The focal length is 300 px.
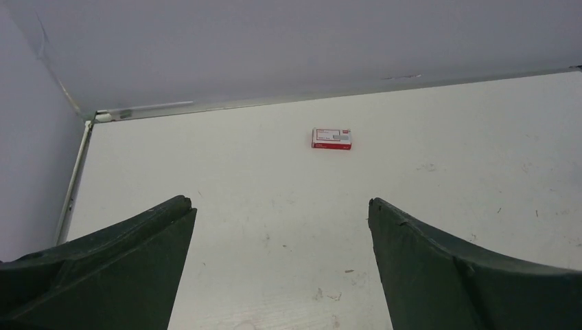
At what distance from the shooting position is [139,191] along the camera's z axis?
483 mm

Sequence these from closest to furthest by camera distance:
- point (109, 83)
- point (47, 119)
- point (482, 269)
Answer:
point (482, 269)
point (47, 119)
point (109, 83)

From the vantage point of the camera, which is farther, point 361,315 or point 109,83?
point 109,83

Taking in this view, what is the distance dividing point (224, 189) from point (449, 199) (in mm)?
374

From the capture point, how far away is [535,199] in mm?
495

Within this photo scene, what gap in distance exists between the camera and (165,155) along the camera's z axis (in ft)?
1.73

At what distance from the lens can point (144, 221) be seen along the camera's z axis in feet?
0.34

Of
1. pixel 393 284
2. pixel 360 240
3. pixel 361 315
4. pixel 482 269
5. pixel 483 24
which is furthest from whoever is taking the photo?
pixel 483 24

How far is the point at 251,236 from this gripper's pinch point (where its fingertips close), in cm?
31.0

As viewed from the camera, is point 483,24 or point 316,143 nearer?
point 316,143

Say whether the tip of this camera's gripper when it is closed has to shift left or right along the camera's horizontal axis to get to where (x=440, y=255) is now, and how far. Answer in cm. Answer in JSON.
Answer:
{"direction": "right", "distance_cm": 4.5}

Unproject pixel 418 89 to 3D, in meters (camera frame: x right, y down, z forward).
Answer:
(0.287, -0.175, 0.658)

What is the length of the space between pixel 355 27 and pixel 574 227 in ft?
1.61

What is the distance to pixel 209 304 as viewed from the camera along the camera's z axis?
15.16 inches

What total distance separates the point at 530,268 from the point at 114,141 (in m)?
0.61

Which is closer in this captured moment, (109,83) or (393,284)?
(393,284)

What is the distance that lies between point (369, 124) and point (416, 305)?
52.9 centimetres

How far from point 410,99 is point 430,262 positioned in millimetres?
621

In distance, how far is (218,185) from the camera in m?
0.49

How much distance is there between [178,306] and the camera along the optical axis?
382 millimetres

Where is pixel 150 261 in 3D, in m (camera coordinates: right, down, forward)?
(-0.048, 0.032, 0.103)

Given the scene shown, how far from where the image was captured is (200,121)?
1.903ft

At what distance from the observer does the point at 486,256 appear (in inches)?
2.97

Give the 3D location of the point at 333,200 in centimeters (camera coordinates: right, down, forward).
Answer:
(7.2, 5.1, 48.4)

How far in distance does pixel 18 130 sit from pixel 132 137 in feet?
0.53

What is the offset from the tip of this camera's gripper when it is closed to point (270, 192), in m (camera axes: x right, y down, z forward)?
(-0.025, 0.021, 0.340)

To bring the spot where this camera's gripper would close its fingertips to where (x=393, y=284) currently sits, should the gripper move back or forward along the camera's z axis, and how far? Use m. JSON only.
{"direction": "back", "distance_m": 0.038}
